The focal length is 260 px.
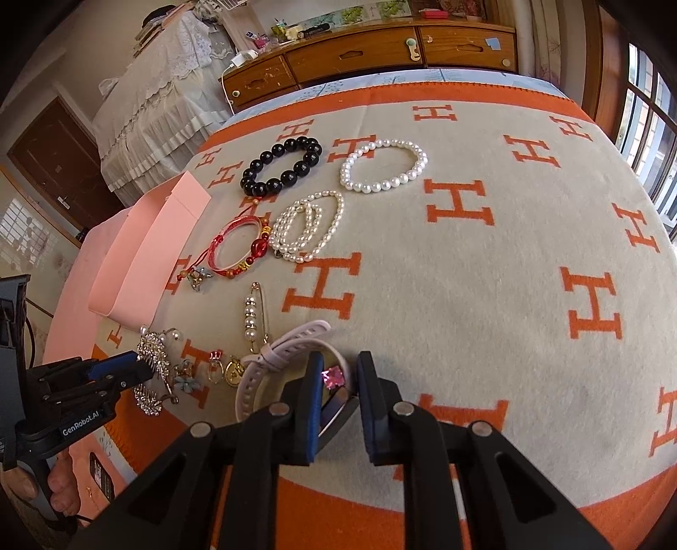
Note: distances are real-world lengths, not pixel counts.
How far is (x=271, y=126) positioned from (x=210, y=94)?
3.272ft

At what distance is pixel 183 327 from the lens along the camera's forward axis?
0.185 metres

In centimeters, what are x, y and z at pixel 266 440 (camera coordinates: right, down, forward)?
(-2.1, 4.2, 6.3)

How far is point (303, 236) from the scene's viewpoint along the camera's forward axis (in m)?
0.182

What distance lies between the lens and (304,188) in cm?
21.3

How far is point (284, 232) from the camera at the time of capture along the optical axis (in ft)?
0.623

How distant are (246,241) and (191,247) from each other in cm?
8.2

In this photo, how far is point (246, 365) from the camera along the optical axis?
0.468ft

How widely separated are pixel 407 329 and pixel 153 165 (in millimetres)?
1728

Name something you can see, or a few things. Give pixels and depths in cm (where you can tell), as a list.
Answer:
- orange-and-beige blanket [487, 262]: 13.2 cm
- pink-strapped watch [288, 351]: 13.7 cm
- window [652, 127]
- wooden drawer chest [381, 55]

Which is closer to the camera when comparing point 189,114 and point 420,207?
point 420,207

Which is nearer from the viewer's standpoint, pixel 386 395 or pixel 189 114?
pixel 386 395

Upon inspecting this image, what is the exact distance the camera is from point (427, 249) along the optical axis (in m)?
0.148

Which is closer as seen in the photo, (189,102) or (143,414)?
(143,414)

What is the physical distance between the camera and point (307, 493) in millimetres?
104

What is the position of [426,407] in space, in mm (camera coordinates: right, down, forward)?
(41, 55, 110)

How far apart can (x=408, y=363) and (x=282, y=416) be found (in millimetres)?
72

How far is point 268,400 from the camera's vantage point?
139 millimetres
